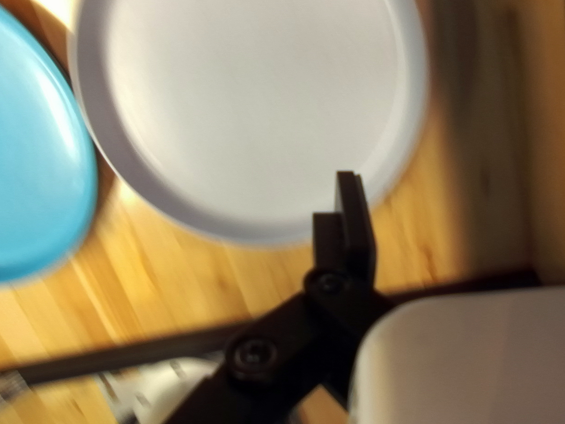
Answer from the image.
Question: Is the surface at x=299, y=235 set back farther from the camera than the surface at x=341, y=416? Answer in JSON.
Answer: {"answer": false}

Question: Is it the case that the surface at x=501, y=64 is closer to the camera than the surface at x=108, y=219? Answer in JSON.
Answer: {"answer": true}

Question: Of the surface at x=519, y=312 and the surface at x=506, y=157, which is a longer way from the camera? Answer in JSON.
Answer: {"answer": "surface at x=506, y=157"}

